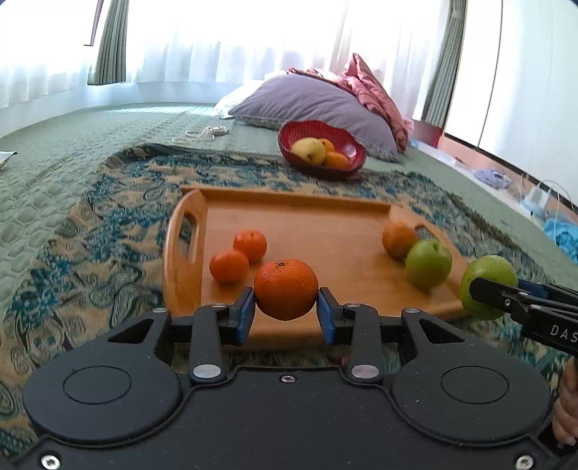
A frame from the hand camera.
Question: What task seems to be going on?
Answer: The gripper is moving a round orange fruit over a wooden tray.

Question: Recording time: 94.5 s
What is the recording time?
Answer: The recording time is 94.5 s.

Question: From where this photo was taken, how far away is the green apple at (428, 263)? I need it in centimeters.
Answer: 26.5 centimeters

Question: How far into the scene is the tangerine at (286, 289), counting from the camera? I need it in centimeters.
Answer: 13.9 centimeters

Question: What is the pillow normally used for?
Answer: Resting the head

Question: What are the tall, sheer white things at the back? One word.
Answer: Curtains

